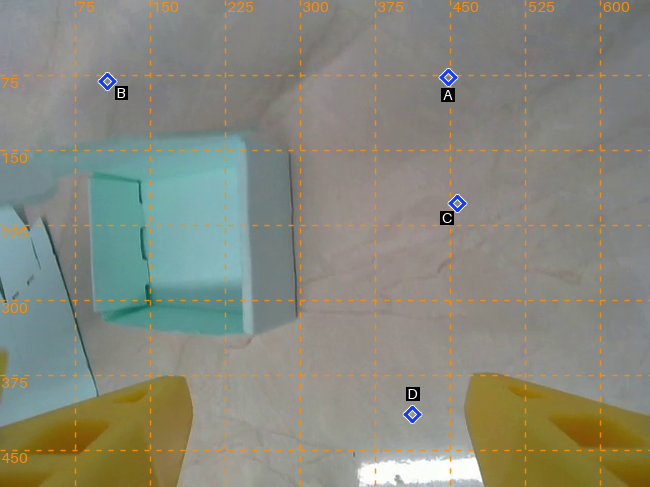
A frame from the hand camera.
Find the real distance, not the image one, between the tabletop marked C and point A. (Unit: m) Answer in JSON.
{"answer_m": 0.059}
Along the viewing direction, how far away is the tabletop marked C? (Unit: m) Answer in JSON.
{"answer_m": 0.187}
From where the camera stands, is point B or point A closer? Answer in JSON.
{"answer": "point A"}
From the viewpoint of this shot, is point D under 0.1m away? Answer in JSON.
{"answer": false}
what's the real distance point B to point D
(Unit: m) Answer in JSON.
{"answer_m": 0.348}
